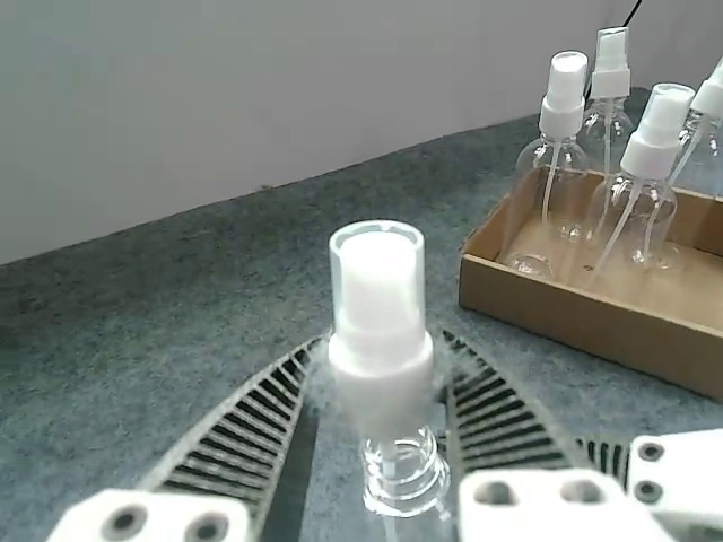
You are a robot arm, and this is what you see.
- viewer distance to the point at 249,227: 37.8 centimetres
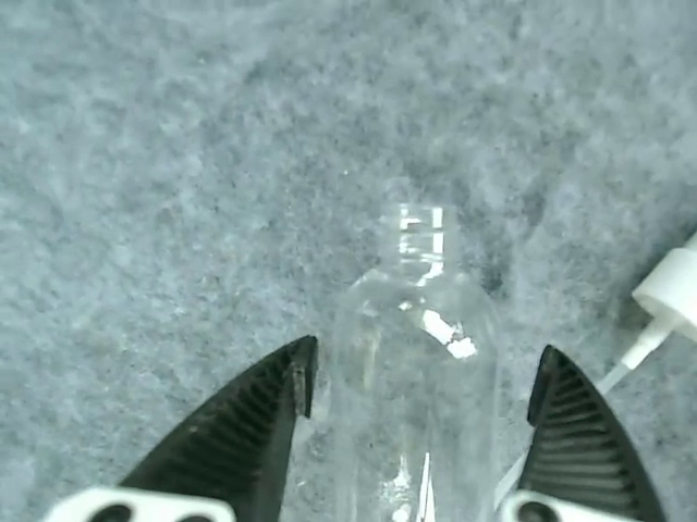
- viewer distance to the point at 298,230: 13.5 centimetres
